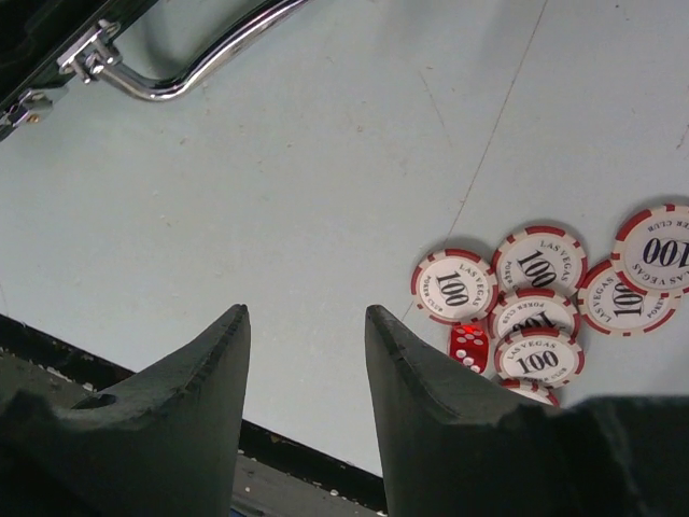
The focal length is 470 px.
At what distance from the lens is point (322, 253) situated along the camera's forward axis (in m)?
0.234

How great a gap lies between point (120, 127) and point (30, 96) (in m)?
0.042

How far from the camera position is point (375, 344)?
4.98 inches

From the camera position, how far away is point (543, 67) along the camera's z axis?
0.185 meters

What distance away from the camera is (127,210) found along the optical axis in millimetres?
243

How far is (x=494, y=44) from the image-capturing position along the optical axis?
18.5cm

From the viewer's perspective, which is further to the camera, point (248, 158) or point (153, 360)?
point (153, 360)

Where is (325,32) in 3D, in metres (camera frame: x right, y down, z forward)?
(-0.008, -0.094, 0.192)

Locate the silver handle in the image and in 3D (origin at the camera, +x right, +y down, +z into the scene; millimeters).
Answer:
(202, 59), at (-62, -86, 196)

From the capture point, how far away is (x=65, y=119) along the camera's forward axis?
0.228 m

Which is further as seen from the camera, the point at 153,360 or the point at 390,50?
the point at 153,360

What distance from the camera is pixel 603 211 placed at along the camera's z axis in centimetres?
20.4

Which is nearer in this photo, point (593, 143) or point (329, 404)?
point (593, 143)

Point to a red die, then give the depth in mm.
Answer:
[468, 344], 224 mm

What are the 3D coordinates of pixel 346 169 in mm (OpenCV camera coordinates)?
(0, -41, 214)

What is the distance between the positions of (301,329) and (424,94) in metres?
0.135

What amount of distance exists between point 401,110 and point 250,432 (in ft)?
0.714

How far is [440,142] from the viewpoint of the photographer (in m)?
0.203

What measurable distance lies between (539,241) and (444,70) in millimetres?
85
